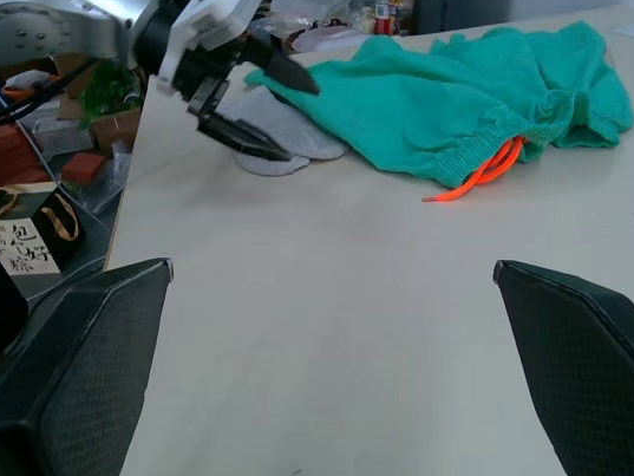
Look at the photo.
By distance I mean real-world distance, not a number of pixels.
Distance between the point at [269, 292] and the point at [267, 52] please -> The 3D distance between the point at [269, 292] and the point at [267, 52] comes to 17.0 centimeters.
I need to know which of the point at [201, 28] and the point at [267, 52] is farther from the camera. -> Of the point at [201, 28] and the point at [267, 52], the more distant from the viewpoint is the point at [267, 52].
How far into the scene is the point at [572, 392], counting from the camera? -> The z-distance from the camera to the point at [572, 392] is 7.5 centimeters.
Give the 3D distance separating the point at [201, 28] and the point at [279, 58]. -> distance from the point at [201, 28] to the point at [279, 58] is roughly 6.9 centimeters
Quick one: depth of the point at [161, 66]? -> In camera coordinates, the point at [161, 66] has a depth of 30.0 centimeters.
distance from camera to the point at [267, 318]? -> The point at [267, 318] appears at a camera distance of 27.1 centimeters.
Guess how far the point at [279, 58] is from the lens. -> The distance from the camera to the point at [279, 58] comes out to 33.1 centimeters.
